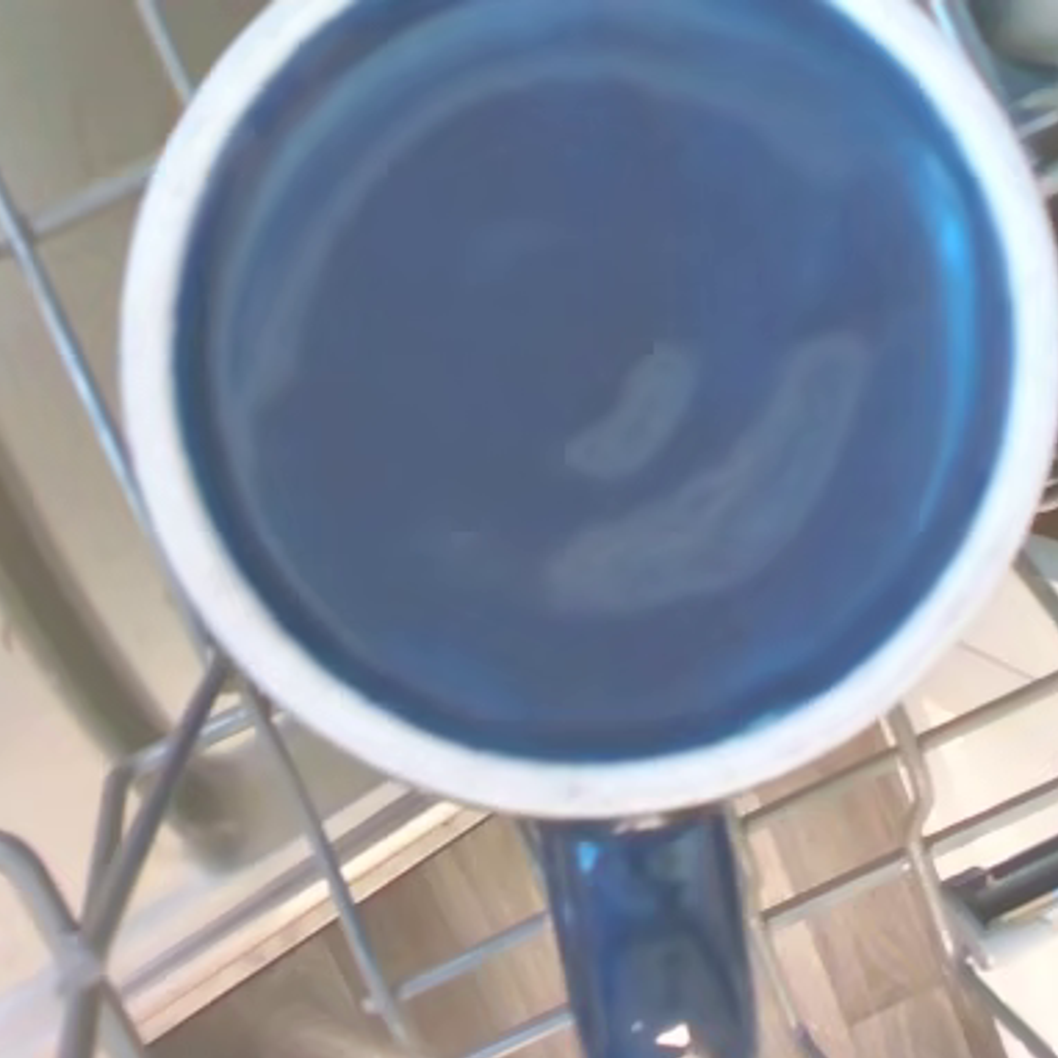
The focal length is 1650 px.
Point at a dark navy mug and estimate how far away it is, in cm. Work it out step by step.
Position in the image: (594, 353)
Edge pixels: (170, 563), (1006, 563)
Span in pixels = 1006 − 170 = 836 px
Actual span ≈ 7.4 cm
Depth = focal length × actual span / span in pixels = 1650 × 7.4 / 836 = 14.6 cm
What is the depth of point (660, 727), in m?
0.149
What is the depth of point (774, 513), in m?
0.155
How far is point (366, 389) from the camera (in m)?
0.158
